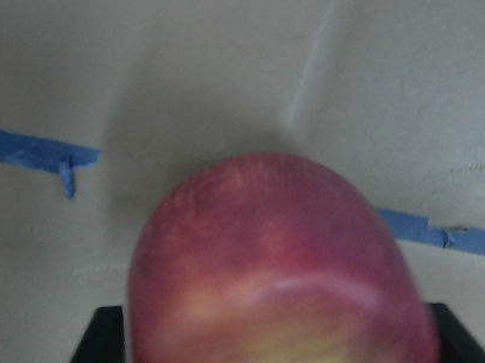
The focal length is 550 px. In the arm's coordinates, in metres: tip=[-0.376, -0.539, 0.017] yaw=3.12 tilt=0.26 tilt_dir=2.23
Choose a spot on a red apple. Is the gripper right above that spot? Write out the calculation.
Red apple: pixel (274, 298)
Where the gripper would land: (252, 279)
Offset right in the picture ≈ -0.007 m, ignoring height (the point only appears right of the landing spot because of the viewpoint)
Offset up in the picture ≈ 0.032 m, ignoring height (the point only appears below the landing spot because of the viewpoint)
Picture right, in the arm's axes = (cos(yaw), sin(yaw)) = (cos(3.12), sin(3.12)) = (-1.000, 0.022)
Picture up, in the arm's axes = (-sin(yaw), cos(yaw)) = (-0.022, -1.000)
Move = offset right × picture right + offset up × picture up = -0.007 × (-1.000, 0.022) + 0.032 × (-0.022, -1.000) = (0.006, -0.032) m
Goal = tip + move = (-0.376, -0.539) + (0.006, -0.032) = (-0.370, -0.571) m
Length of the move = √(0.006² + (-0.032)²) = 0.033 m
Lined up (within 0.02 m)? 0.033 ≥ 0.02, so no
